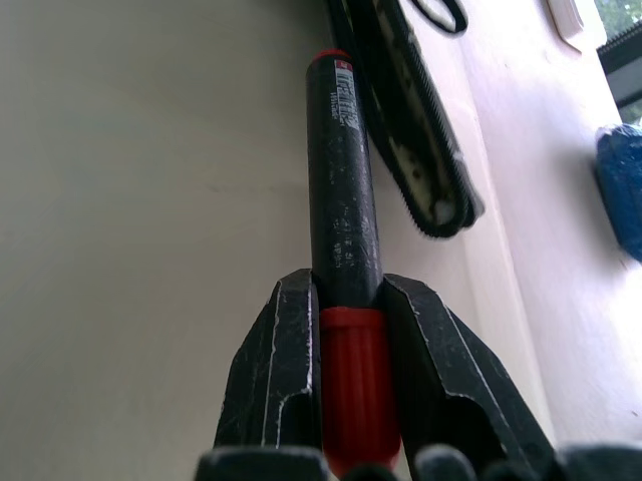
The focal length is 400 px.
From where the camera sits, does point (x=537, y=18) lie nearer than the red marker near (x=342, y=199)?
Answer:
No
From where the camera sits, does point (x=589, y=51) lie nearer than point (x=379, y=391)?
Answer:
No
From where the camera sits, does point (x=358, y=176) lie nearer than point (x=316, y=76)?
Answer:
Yes
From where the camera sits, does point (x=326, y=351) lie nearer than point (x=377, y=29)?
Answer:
Yes
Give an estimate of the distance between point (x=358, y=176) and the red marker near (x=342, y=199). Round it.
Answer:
The actual distance between point (x=358, y=176) and the red marker near (x=342, y=199) is close to 1 centimeter.
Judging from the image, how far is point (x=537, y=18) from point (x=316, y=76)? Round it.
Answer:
Going straight from point (x=537, y=18) to point (x=316, y=76) covers 51 centimeters.
